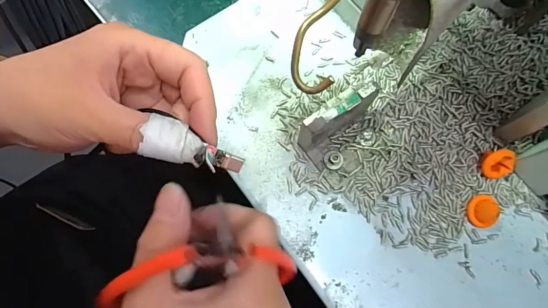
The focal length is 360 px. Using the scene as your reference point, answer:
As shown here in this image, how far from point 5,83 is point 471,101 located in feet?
0.88

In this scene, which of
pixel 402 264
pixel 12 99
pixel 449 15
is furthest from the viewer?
pixel 402 264

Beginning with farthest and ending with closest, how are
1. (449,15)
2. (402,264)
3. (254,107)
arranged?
(254,107)
(402,264)
(449,15)

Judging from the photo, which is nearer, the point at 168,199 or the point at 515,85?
the point at 168,199

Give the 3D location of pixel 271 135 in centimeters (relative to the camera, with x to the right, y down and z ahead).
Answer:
(-0.2, -1.2, 23.8)

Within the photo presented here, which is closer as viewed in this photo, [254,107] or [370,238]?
[370,238]

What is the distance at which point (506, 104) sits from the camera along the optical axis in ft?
0.79

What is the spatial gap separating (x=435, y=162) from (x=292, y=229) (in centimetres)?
10.3

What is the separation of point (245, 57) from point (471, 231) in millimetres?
188

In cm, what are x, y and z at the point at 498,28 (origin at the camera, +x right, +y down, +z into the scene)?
(16.4, -9.2, 26.0)

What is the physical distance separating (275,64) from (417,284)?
0.17 meters

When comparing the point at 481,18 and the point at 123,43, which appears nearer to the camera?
the point at 123,43

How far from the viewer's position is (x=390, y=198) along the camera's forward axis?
22.6 centimetres

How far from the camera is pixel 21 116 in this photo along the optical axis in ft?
0.53

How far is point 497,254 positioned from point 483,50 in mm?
142

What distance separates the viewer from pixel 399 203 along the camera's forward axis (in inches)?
8.86

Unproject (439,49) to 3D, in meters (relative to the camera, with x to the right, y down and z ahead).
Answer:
(0.118, -0.075, 0.255)

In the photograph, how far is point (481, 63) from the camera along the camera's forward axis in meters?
0.25

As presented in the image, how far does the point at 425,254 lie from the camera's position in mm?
217

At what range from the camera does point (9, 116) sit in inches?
6.44

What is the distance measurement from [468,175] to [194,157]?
176mm

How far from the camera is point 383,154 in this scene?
232 millimetres

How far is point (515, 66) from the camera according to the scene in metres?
0.25
